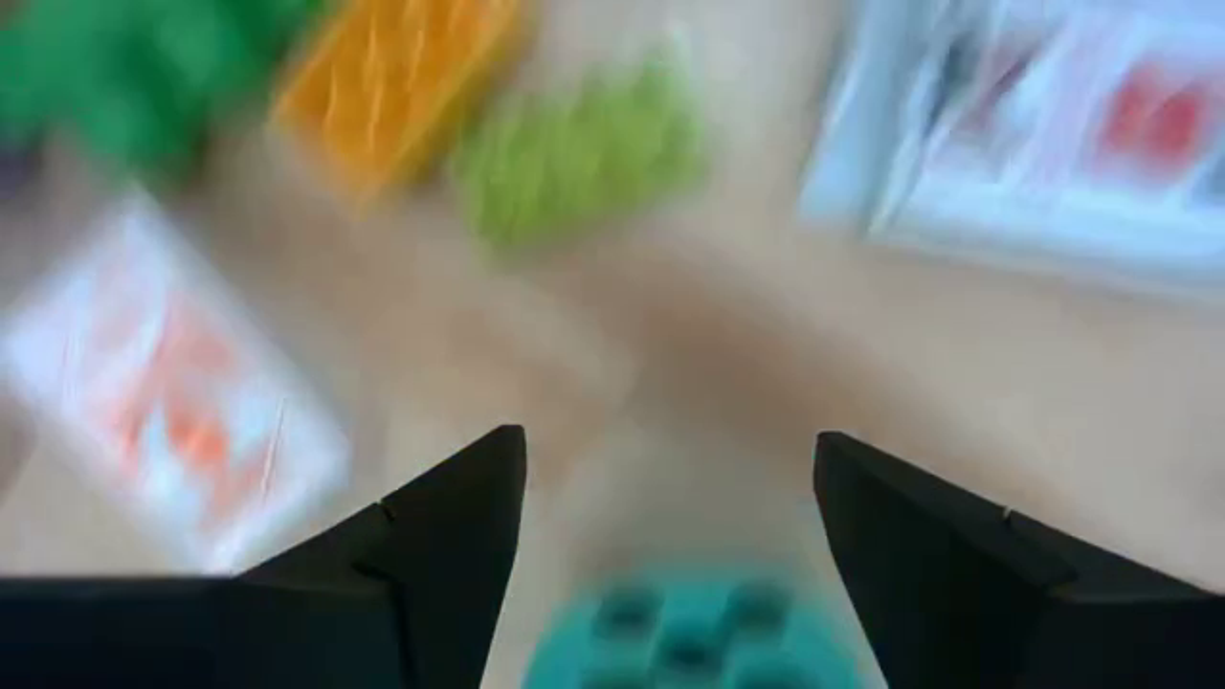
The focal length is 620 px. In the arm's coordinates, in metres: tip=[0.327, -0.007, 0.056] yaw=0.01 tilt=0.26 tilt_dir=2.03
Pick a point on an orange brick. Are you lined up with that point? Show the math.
Orange brick: at (393, 77)
Where the gripper would land: (677, 384)
Offset right in the image ≈ -0.068 m
Offset up in the image ≈ 0.078 m
Image right, in the arm's axes = (cos(yaw), sin(yaw)) = (cos(0.01), sin(0.01)) = (1.000, 0.010)
Image up, in the arm's axes = (-sin(yaw), cos(yaw)) = (-0.010, 1.000)
Move = offset right · image right + offset up · image up = -0.068 · (1.000, 0.010) + 0.078 · (-0.010, 1.000) = (-0.069, 0.077) m
Goal = tip + move = (0.327, -0.007) + (-0.069, 0.077) = (0.258, 0.070) m
Length of the move = √((-0.069)² + 0.077²) = 0.103 m
Lined up (within 0.02 m)? 0.103 ≥ 0.02, so no
